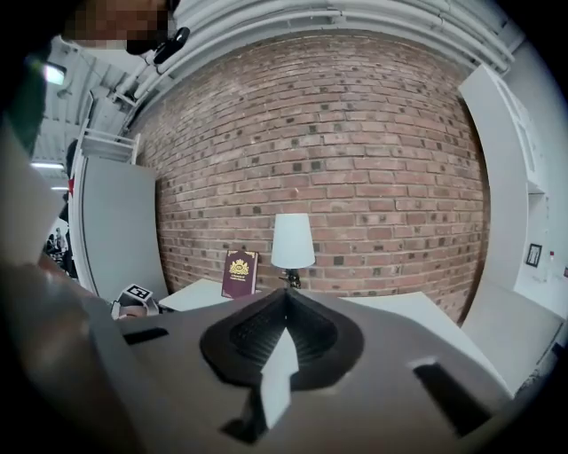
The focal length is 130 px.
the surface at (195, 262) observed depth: 742 mm
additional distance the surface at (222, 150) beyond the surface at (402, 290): 162 mm
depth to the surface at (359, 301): 494 mm
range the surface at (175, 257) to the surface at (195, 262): 235 mm
